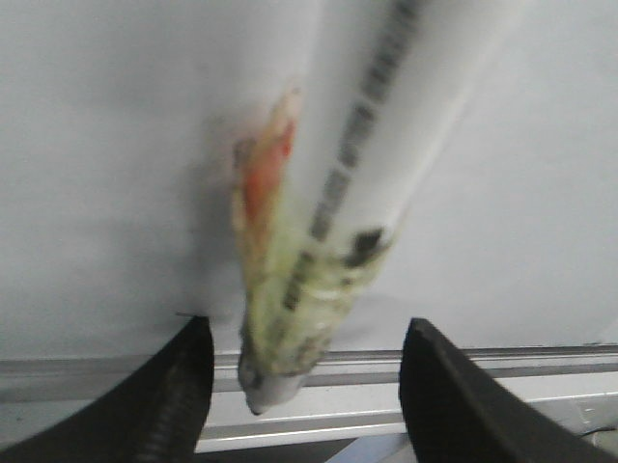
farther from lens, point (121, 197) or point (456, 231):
Point (456, 231)
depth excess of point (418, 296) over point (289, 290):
7.1 centimeters
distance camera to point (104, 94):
6.8 centimeters
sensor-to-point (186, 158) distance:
8.0 centimeters
